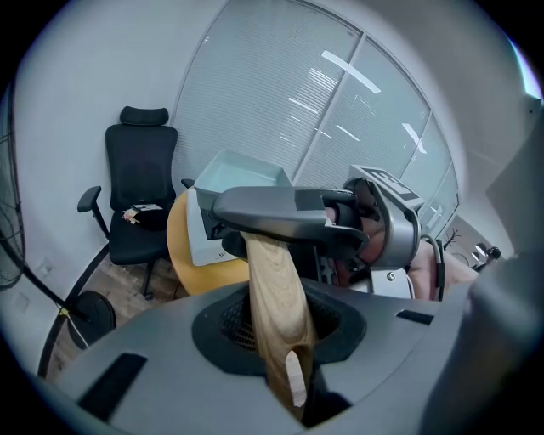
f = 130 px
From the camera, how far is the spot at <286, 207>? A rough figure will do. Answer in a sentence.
In camera coordinates, the spot at <286, 207> has a depth of 8 cm.
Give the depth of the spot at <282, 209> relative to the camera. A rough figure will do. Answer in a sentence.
The spot at <282, 209> is at a depth of 8 cm.
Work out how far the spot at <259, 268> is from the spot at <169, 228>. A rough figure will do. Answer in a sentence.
As the crow flies, the spot at <259, 268> to the spot at <169, 228> is 37 cm.
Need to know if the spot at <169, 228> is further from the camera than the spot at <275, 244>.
Yes.
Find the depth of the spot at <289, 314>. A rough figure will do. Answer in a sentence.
In camera coordinates, the spot at <289, 314> has a depth of 7 cm.
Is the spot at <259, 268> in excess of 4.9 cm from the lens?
Yes.
